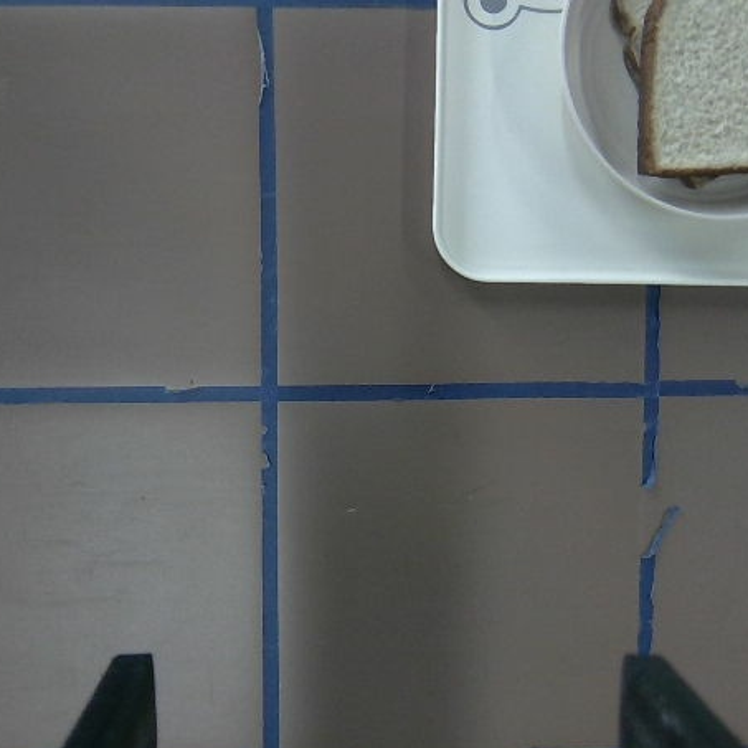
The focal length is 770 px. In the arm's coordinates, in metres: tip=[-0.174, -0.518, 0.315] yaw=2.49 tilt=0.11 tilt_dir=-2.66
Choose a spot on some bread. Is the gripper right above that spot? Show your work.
Bread: at (733, 81)
Spot straight below the gripper: (323, 486)
Offset right in the picture ≈ 0.241 m
Offset up in the picture ≈ 0.234 m
Picture right, in the arm's axes = (cos(yaw), sin(yaw)) = (cos(2.49), sin(2.49)) = (-0.795, 0.606)
Picture up, in the arm's axes = (-sin(yaw), cos(yaw)) = (-0.606, -0.795)
Move = offset right * picture right + offset up * picture up = 0.241 * (-0.795, 0.606) + 0.234 * (-0.606, -0.795) = (-0.333, -0.040) m
Target = tip + move = (-0.174, -0.518) + (-0.333, -0.040) = (-0.507, -0.558) m
Length of the move = sqrt((-0.333)^2 + (-0.040)^2) = 0.335 m
Lined up (within 0.02 m)? 0.335 >= 0.02, so no
